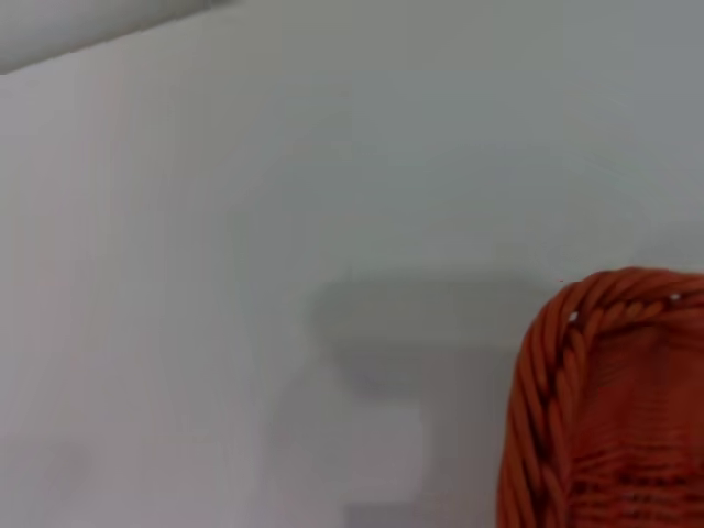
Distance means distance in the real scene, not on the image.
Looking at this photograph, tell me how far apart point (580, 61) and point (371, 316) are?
0.162 meters

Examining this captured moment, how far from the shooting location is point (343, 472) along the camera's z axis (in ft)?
0.840

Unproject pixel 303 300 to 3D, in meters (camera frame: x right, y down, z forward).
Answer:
(-0.018, 0.015, 0.286)

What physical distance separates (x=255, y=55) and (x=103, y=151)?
0.090 meters

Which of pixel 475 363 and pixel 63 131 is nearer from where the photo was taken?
pixel 475 363

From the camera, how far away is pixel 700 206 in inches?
11.32

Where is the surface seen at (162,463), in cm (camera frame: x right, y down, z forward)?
(-7.1, 7.7, 26.3)

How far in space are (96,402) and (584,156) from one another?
0.235 m

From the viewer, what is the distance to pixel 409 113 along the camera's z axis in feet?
1.049

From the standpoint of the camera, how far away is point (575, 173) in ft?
0.982

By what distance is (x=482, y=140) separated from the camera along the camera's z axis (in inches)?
12.20

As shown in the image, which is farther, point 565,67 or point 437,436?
point 565,67

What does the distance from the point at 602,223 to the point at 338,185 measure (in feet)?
0.381

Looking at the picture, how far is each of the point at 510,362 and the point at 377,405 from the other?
0.183ft

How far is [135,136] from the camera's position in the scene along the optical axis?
1.084 ft

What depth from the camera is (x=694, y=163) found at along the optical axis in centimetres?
29.7

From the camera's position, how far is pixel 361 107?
0.324 metres

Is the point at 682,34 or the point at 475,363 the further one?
the point at 682,34

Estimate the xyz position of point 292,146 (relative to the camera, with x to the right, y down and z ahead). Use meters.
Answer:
(-0.025, -0.057, 0.319)

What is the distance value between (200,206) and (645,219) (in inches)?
7.71

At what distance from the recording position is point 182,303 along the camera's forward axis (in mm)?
291
